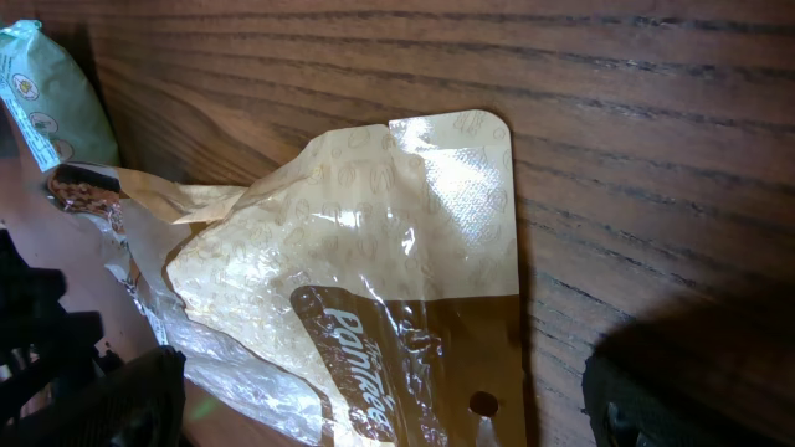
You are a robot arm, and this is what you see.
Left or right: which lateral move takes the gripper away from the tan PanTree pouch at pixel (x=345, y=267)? right
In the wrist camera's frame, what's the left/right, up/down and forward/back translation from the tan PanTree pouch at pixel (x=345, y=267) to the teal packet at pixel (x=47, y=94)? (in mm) 161 millimetres left; 76 millimetres up; 91 millimetres forward
